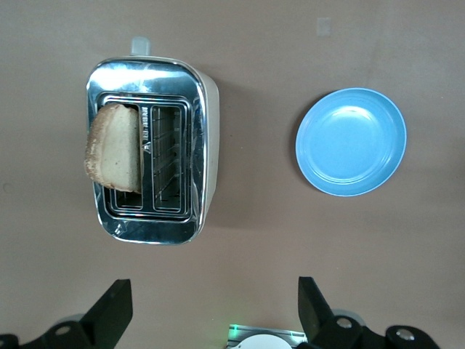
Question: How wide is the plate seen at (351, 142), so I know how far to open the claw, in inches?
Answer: around 7.8 inches

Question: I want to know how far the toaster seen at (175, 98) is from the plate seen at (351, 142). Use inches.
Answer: around 13.5 inches

